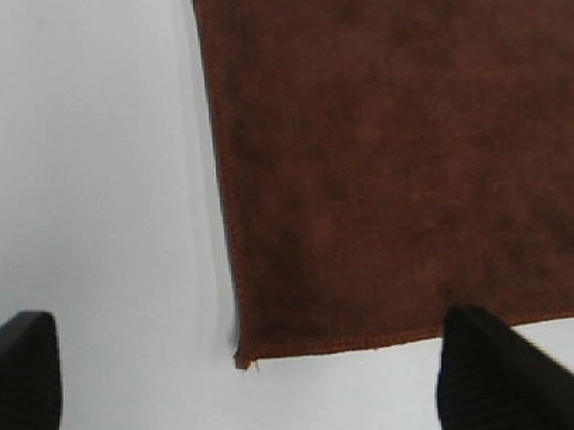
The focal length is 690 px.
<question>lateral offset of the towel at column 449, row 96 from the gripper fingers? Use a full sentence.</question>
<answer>Measured left/right from the fingertips, the towel at column 449, row 96 sits 90 mm to the right.</answer>
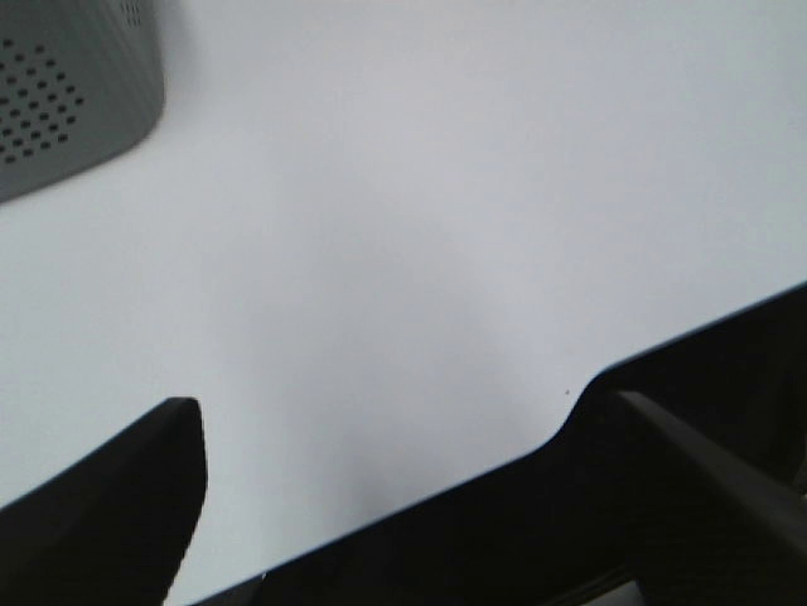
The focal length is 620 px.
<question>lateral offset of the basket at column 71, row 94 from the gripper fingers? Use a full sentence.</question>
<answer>Measured left/right from the fingertips, the basket at column 71, row 94 sits 176 mm to the left.</answer>
